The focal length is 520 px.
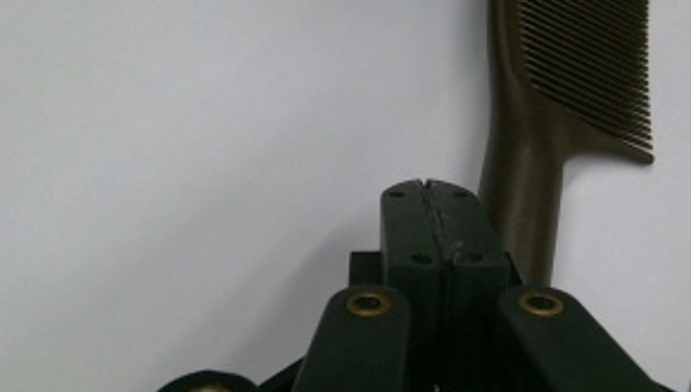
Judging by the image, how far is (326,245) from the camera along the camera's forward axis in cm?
12.2

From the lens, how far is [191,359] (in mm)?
110

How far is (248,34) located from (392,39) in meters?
0.04

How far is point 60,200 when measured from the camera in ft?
0.42

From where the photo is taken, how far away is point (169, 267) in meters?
0.12

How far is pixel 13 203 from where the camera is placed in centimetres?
12.8

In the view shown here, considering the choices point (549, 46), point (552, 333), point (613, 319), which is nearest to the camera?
point (552, 333)

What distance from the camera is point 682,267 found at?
4.62 inches

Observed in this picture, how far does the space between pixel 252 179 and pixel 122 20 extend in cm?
6.5

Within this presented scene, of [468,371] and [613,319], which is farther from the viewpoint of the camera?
[613,319]

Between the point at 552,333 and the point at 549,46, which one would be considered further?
the point at 549,46

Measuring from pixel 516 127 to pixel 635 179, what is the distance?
0.123 ft

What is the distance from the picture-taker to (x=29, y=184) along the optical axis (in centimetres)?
13.0

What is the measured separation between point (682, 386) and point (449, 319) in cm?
6.7

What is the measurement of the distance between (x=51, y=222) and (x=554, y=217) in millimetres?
116

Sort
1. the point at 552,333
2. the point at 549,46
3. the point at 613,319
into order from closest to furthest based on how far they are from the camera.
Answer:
the point at 552,333 < the point at 613,319 < the point at 549,46

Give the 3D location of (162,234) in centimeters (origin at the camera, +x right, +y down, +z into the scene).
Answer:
(-4.2, 0.9, 12.4)

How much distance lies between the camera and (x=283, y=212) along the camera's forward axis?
0.13 m

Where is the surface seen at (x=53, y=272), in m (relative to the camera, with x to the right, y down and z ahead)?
(-0.065, 0.017, 0.120)

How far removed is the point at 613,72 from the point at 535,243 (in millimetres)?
64

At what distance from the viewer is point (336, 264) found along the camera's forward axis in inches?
4.70

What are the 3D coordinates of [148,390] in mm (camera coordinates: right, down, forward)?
(-40, 40, 108)

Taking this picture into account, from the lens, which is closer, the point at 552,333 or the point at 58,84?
the point at 552,333
